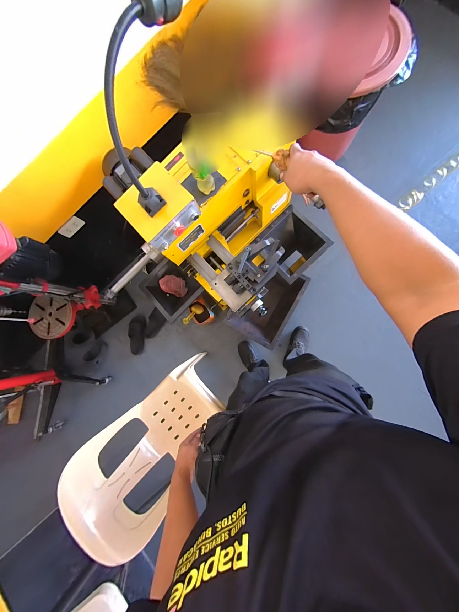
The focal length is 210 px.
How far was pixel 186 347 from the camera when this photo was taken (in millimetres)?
1490

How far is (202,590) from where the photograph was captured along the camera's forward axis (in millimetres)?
182

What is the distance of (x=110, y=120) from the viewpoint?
0.435m

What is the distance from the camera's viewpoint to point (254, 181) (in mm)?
772

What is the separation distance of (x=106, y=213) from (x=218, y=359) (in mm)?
1099

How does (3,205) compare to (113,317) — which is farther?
(113,317)

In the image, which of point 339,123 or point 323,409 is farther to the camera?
point 339,123

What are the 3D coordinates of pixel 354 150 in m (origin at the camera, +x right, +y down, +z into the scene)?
(0.833, -1.040, 1.405)

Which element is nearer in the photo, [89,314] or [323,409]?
[323,409]

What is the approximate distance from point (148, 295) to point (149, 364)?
24.65 inches

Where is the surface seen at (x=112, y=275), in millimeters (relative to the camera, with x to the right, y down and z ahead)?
(-754, -198, 1356)

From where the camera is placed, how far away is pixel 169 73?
0.851 meters

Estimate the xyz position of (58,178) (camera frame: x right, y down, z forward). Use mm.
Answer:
(-744, -552, 912)

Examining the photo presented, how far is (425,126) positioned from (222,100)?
50.78 inches

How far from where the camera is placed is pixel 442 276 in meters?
0.238

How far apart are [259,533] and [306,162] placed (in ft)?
1.654

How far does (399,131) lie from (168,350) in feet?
6.756

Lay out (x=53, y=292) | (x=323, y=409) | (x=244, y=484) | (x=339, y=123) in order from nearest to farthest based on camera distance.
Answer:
1. (x=244, y=484)
2. (x=323, y=409)
3. (x=53, y=292)
4. (x=339, y=123)

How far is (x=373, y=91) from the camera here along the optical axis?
0.974 m

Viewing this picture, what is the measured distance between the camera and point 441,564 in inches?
5.22

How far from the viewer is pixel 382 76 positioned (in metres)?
0.957

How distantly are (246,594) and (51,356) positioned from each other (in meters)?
1.731

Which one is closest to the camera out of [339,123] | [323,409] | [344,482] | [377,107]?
[344,482]
